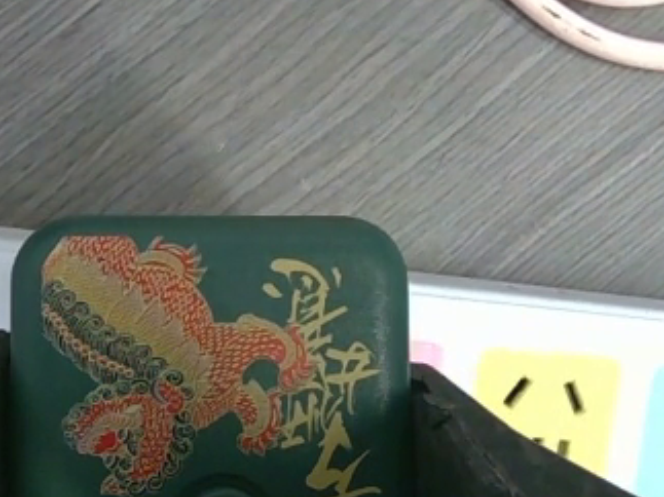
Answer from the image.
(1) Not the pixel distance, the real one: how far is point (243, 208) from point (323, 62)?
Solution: 4.1 centimetres
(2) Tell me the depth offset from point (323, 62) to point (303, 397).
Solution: -10.1 centimetres
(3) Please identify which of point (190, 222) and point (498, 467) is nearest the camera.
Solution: point (498, 467)
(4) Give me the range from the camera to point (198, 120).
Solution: 21.9 centimetres
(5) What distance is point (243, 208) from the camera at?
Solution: 22.3 centimetres
